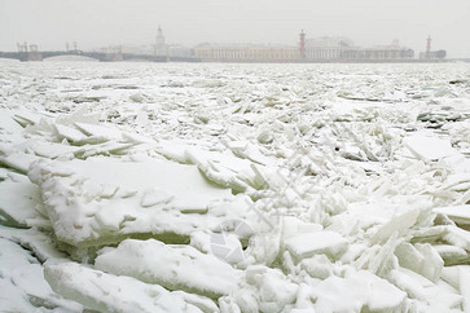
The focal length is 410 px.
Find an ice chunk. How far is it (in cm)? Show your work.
Location: (123, 199)
Edge pixels: (43, 197), (224, 199)
Size in pixels = √((224 - 43)² + (199 - 197)²) = 181 px
Real size ≈ 180.0 cm
Depth = focal length · real size / size in pixels = 410 · 180.0 / 181 = 407.7 cm
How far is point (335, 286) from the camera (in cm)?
316.2
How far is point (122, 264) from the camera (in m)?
3.194
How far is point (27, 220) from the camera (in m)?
3.953
